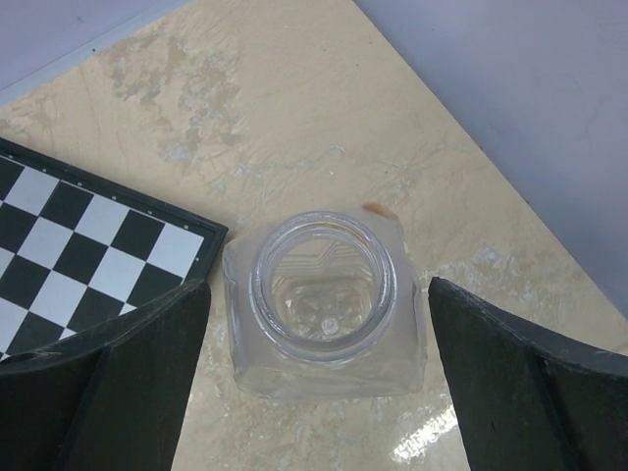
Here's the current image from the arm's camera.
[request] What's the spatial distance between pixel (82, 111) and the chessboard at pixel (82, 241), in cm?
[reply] Roughly 14.3 cm in a straight line.
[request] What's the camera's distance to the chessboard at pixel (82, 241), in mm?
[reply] Close to 317 mm.
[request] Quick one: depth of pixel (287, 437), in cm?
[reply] I'd estimate 29.5 cm.
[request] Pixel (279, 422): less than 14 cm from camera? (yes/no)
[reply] no
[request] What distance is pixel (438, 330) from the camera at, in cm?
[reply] Roughly 13.7 cm.
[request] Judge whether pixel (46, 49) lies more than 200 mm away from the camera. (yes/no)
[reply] yes
